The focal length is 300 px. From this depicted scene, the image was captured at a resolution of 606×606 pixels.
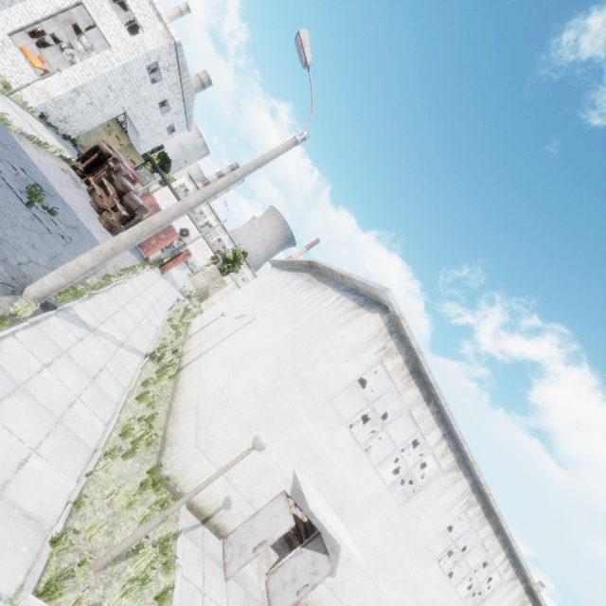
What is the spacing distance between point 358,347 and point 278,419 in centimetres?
314

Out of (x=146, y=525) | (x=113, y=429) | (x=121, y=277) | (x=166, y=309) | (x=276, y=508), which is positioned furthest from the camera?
(x=166, y=309)

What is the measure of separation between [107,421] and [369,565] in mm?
10364

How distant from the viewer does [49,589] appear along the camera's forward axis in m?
4.18

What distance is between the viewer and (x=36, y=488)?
4977mm

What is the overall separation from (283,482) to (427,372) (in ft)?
18.3

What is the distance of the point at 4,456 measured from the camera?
486 cm

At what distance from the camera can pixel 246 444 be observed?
8602 mm

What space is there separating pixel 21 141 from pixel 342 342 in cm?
1865

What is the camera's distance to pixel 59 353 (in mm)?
7637

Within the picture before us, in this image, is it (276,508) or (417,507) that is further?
(417,507)

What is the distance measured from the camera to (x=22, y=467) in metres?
5.02

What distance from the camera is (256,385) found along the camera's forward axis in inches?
363

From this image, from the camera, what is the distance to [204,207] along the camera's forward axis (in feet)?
204

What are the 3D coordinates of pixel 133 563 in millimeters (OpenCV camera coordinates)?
(-3241, 4974, 5777)

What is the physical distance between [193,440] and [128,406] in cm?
231

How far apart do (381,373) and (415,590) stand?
9.31 m

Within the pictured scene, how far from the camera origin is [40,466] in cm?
529

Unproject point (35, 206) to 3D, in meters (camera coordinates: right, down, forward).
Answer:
(-9.91, -3.56, 11.23)

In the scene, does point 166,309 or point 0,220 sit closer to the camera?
point 0,220

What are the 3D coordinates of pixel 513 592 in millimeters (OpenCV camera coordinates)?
(9832, 13500, 14141)

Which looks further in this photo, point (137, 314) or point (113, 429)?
point (137, 314)

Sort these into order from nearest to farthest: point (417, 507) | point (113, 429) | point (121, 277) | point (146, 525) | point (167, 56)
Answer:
1. point (146, 525)
2. point (113, 429)
3. point (417, 507)
4. point (121, 277)
5. point (167, 56)
